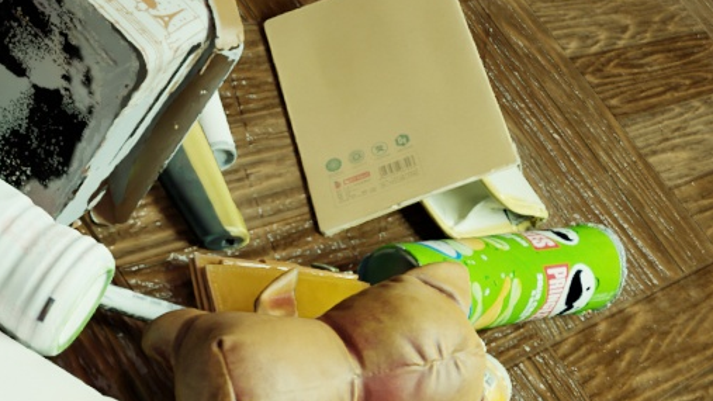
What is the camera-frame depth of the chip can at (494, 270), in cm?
94.2
